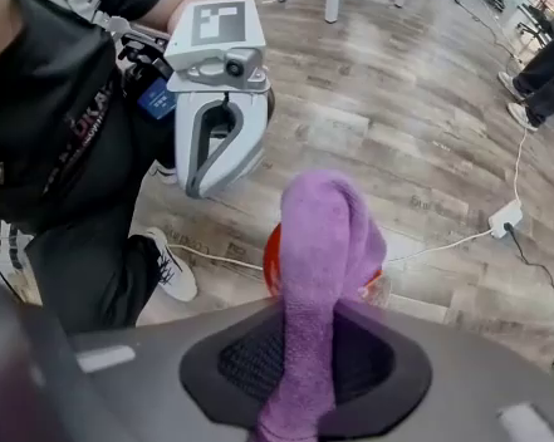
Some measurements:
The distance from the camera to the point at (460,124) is 53.6 centimetres.
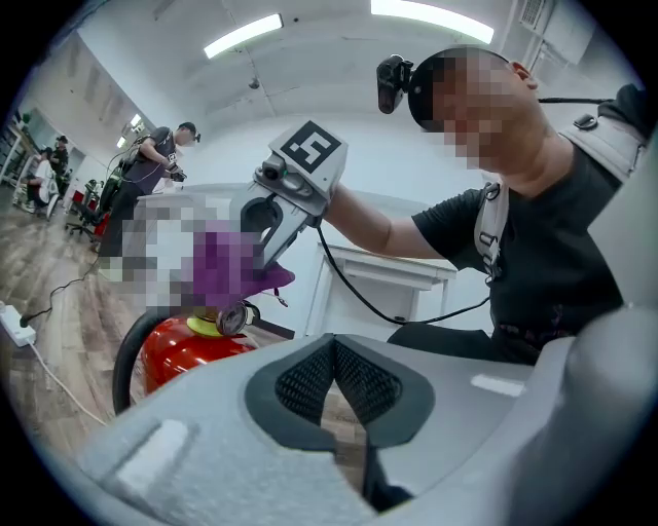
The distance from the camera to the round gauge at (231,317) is 13.8 centimetres.
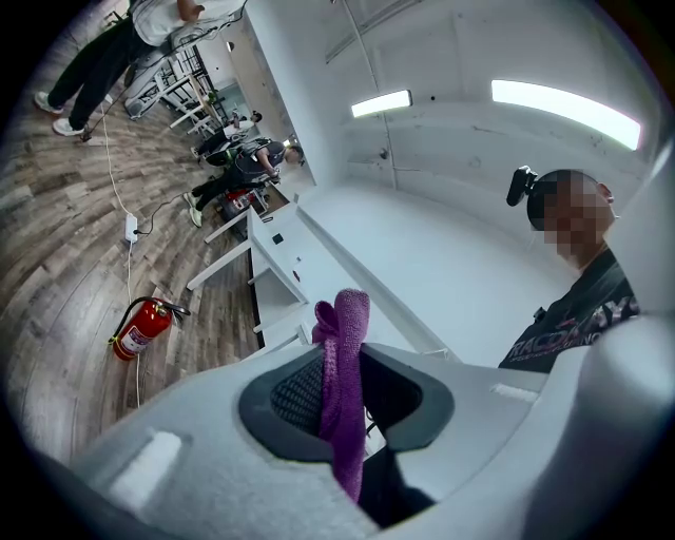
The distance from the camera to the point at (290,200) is 387.6 centimetres.
